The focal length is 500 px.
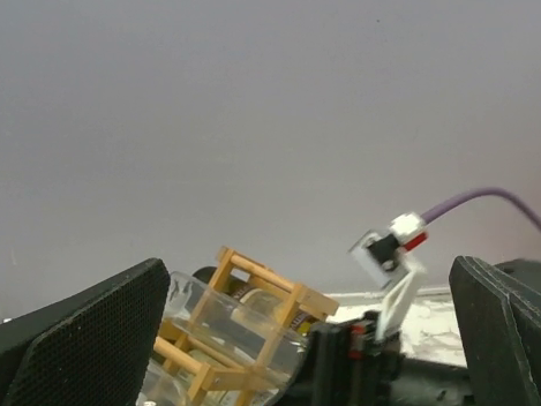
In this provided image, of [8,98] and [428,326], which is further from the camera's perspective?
[428,326]

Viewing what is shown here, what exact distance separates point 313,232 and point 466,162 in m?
0.291

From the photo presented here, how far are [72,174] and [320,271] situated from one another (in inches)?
17.14

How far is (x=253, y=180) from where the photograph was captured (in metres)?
0.797

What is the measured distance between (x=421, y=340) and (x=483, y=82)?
44.1cm

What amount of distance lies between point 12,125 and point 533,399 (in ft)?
2.470

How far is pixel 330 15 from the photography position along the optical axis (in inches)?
26.87

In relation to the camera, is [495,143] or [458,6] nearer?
[458,6]

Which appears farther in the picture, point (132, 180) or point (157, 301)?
point (132, 180)

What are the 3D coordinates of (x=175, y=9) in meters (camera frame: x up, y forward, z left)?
(0.249, 0.662, 0.119)

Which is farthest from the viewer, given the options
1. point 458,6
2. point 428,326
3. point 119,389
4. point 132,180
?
point 428,326

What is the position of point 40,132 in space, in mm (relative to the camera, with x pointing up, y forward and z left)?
(97, 723, 309)

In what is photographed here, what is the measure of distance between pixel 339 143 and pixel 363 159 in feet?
0.171

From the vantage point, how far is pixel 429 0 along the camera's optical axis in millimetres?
686

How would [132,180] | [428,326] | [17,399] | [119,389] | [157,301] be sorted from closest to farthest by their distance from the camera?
[17,399] < [119,389] < [157,301] < [132,180] < [428,326]

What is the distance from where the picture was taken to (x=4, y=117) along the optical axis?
70.8 centimetres

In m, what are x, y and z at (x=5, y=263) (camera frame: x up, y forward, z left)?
(-0.093, 0.821, 0.404)

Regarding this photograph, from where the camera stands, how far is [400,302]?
1.003 feet

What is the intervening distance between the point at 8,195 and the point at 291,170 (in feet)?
1.344

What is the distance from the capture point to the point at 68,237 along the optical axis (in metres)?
0.810

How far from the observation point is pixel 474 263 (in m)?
0.128

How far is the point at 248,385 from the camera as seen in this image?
1.722 ft

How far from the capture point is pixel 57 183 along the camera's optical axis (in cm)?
76.4
